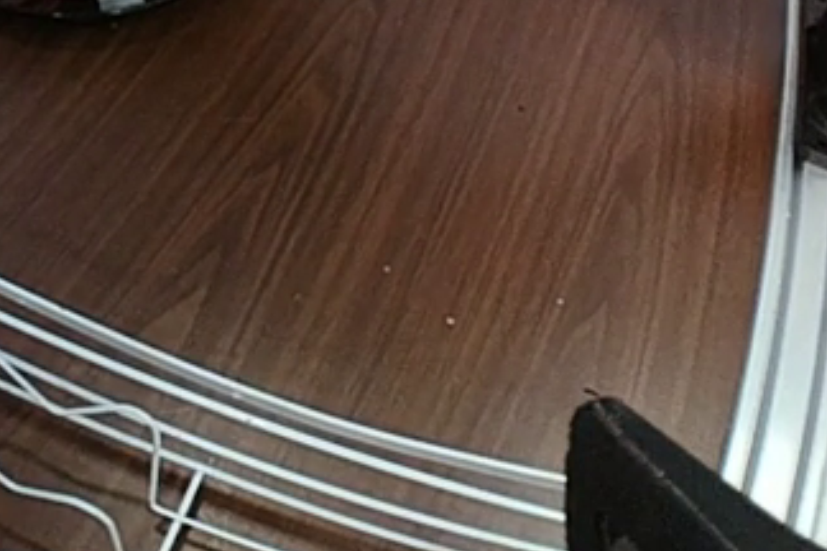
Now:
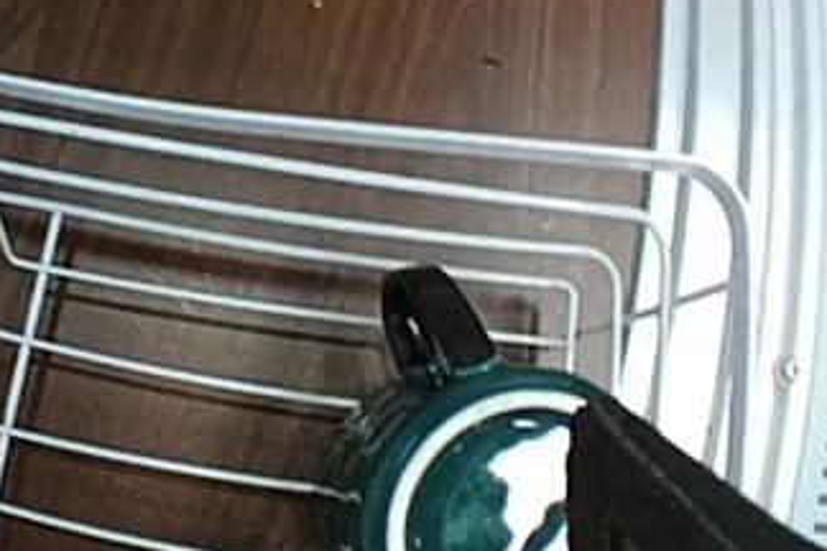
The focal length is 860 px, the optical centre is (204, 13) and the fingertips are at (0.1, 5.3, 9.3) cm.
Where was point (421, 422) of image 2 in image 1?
out of view
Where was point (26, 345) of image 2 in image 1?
out of view
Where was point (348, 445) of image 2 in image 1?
out of view
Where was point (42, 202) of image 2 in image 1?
[181, 459]
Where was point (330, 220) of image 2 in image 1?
[429, 518]
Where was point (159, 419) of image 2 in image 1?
out of view
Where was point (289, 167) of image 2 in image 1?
[399, 471]
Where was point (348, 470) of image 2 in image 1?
out of view
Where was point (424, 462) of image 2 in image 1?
out of view
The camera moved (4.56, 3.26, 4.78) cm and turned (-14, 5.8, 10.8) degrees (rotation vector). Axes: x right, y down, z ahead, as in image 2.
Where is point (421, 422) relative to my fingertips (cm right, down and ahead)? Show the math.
In image 1: out of view, so can't triangulate
Estimated depth ~ 18.7 cm
Right of the camera ~ 5.2 cm
Down from the camera ~ 9.9 cm
From the fingertips = (right, down, depth) - fingertips = (5.2, 9.9, 18.7) - (0.1, 5.3, 9.3) = (5.1, 4.6, 9.4) cm
Would the fingertips close on that exact spot? no
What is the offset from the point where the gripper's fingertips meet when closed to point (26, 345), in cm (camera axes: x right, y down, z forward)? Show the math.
In image 1: out of view, so can't triangulate
Estimated depth ~ 28.2 cm
Right of the camera ~ -6.2 cm
Down from the camera ~ 11.6 cm
From the fingertips = (right, down, depth) - fingertips = (-6.2, 11.6, 28.2) - (0.1, 5.3, 9.3) = (-6.3, 6.3, 18.9) cm
Would the fingertips close on that exact spot? no
